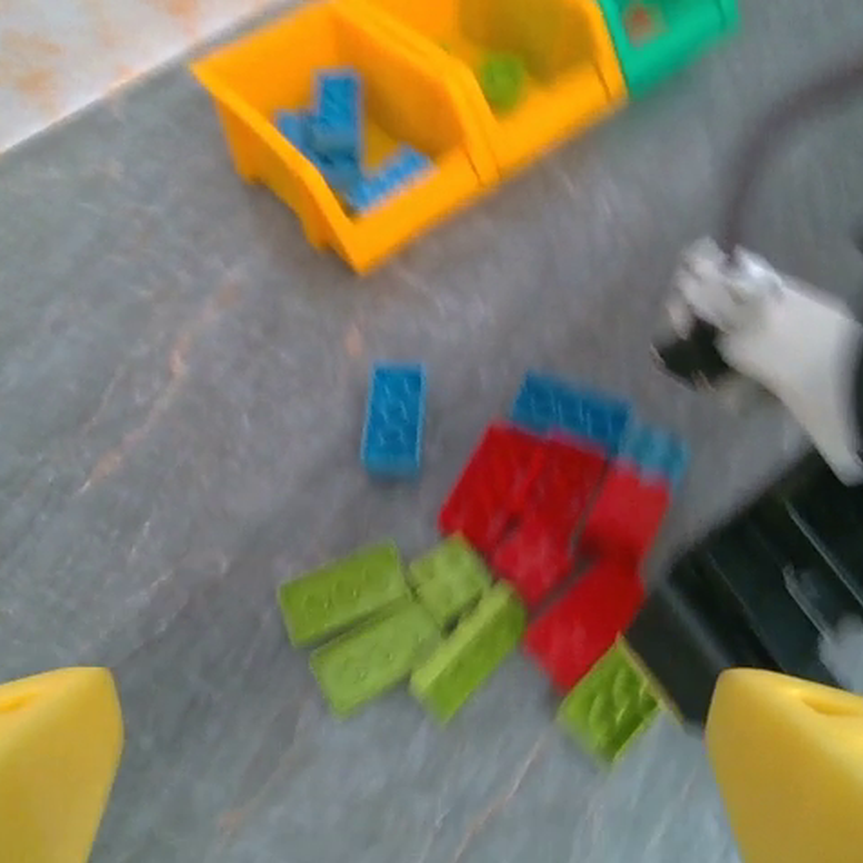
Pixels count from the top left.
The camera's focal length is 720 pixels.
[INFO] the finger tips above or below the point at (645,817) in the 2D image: Above
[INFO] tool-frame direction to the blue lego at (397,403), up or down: Down
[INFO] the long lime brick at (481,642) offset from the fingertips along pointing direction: 0.192 meters
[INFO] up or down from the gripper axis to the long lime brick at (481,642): Down
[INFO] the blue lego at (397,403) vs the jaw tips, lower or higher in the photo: Higher
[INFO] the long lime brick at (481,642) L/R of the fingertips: Right
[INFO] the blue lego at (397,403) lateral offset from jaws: Left 0.009 meters
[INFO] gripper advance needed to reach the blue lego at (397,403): 0.301 meters
